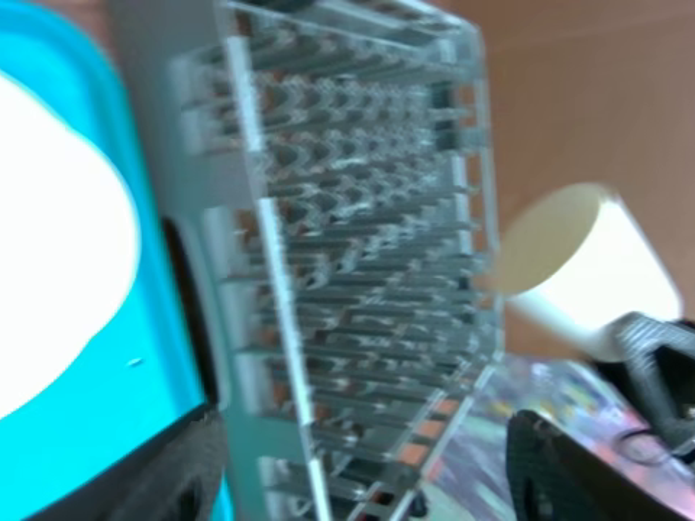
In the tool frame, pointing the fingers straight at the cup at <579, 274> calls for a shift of 10.5 cm to the right and 3.5 cm down.
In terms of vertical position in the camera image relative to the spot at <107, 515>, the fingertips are further up.
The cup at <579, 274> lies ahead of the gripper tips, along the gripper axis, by 13.4 cm.
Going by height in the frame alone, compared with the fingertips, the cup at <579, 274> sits higher.
